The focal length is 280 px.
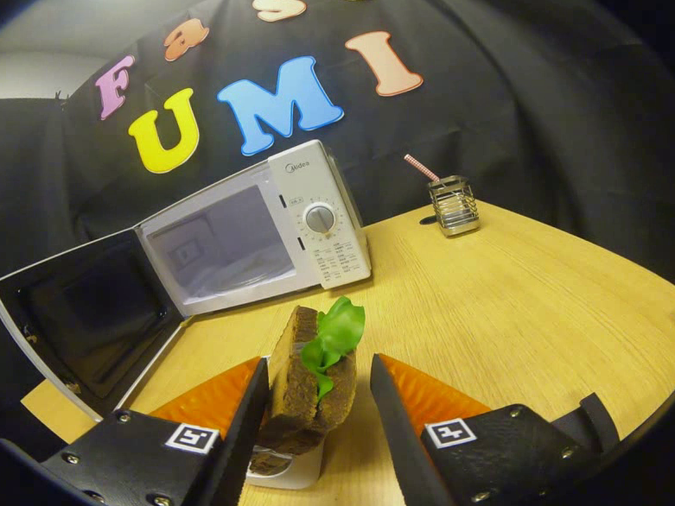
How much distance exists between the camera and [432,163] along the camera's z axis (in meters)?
0.73

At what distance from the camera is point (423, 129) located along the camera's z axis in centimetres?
70.9

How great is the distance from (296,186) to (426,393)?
33.1 centimetres

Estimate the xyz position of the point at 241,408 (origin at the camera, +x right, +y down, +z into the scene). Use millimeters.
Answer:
(-36, 69, 89)

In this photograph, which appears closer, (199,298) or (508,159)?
(199,298)

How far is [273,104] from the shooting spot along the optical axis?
716 mm

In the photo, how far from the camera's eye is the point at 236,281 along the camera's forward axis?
1.573 ft

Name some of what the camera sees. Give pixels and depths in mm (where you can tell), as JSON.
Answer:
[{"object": "striped straw", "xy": [420, 166]}, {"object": "wooden table", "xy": [518, 316], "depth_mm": 209}, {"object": "white microwave", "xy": [323, 220], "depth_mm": 381}, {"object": "brown bread sandwich", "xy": [297, 402], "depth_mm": 107}, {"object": "green lettuce leaf", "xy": [334, 338]}, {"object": "small white holder", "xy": [295, 471]}]

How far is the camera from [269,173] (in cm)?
37.8

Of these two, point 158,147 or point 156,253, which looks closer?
point 156,253

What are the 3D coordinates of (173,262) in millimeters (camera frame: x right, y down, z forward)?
(-311, 21, 474)

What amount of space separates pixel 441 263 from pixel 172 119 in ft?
3.14

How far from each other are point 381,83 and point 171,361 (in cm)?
91.3

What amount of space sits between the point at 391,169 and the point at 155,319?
2.325 ft

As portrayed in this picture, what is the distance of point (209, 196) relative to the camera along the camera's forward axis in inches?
15.74

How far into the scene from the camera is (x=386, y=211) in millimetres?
786

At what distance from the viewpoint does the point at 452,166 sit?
729 millimetres

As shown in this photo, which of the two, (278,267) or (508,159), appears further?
(508,159)
